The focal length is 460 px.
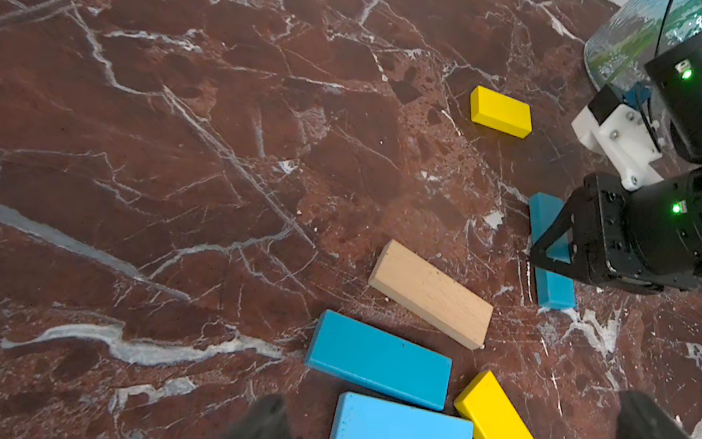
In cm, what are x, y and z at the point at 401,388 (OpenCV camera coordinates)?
(3.4, 9.5, 29.6)

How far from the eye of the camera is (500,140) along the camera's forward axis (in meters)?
0.413

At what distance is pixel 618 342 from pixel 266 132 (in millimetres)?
333

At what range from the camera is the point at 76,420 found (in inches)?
10.34

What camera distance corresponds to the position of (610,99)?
0.315 metres

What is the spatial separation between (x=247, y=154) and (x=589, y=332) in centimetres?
30.4

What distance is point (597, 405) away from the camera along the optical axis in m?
0.350

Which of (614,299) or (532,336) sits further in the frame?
(614,299)

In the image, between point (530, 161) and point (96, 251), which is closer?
point (96, 251)

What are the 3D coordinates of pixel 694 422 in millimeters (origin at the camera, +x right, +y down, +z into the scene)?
(302, 169, 372)

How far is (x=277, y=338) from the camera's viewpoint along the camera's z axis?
0.300 meters

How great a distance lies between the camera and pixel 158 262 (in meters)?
0.295

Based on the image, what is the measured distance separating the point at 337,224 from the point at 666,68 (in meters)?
0.229

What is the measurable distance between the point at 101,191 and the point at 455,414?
0.251m

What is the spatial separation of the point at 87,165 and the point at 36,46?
3.17 inches

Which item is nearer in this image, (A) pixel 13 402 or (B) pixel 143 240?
(A) pixel 13 402

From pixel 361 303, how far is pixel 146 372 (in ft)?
0.398

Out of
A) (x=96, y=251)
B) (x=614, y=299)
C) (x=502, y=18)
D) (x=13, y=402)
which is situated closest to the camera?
(x=13, y=402)

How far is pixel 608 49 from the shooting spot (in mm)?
477

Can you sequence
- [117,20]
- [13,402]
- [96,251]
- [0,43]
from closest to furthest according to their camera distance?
1. [13,402]
2. [96,251]
3. [0,43]
4. [117,20]

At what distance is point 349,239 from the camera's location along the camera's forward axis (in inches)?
13.21

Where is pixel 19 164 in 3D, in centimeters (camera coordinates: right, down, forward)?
(-17.3, -3.1, 29.2)

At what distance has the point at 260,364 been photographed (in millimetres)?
292
